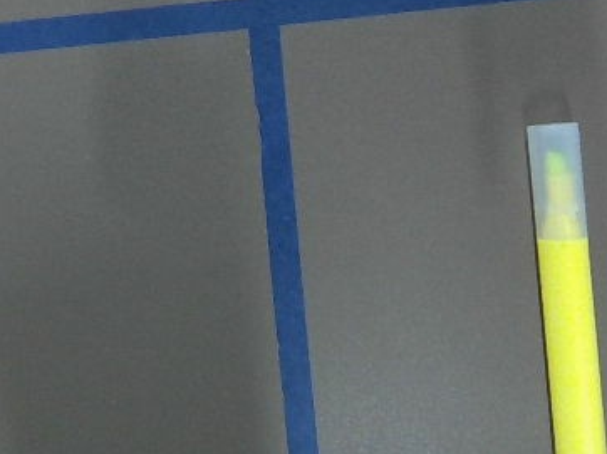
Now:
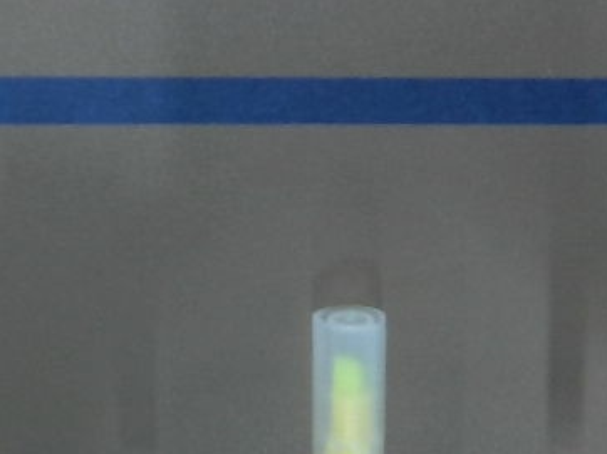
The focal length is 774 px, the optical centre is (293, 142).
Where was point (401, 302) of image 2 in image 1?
[584, 116]
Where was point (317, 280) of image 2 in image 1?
[524, 106]
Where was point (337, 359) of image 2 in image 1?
[547, 154]
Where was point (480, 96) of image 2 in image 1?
out of view
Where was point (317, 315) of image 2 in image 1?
[530, 128]
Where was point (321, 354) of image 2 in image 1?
[534, 150]
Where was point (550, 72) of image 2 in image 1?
out of view
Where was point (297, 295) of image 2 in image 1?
[511, 118]
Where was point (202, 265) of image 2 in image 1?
[444, 103]
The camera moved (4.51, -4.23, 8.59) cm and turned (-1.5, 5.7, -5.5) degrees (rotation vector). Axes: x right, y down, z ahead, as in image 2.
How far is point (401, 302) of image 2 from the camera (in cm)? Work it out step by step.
Match in image 1: (584, 116)
Lens distortion: small
With the camera's turn undone = (584, 116) rotated by (1.5, -5.7, 5.5) degrees = (501, 120)
Disparity in y = 120 - 302 = -182 px
Pixels from centre = 120 - 142 = -22 px
Depth = (focal length * move down - pixels from centre * move ahead) / disparity = (774 * (-4.23) - (-22) * 8.59) / (-182) = (-3274.02 - (-188.98)) / (-182) = -3085.04 / (-182) = 17.0 cm
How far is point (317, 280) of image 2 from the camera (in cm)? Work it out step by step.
Match in image 1: (524, 106)
Lens distortion: small
With the camera's turn undone = (524, 106) rotated by (1.5, -5.7, 5.5) degrees = (446, 105)
Disparity in y = 105 - 280 = -175 px
Pixels from centre = 105 - 142 = -37 px
Depth = (focal length * move down - pixels from centre * move ahead) / disparity = (774 * (-4.23) - (-37) * 8.59) / (-175) = (-3274.02 - (-317.83)) / (-175) = -2956.19 / (-175) = 16.9 cm
